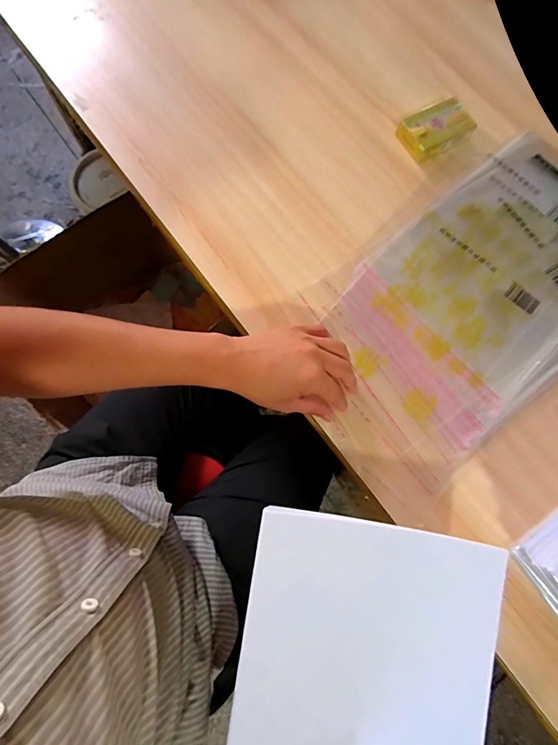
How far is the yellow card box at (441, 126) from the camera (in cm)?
51.1
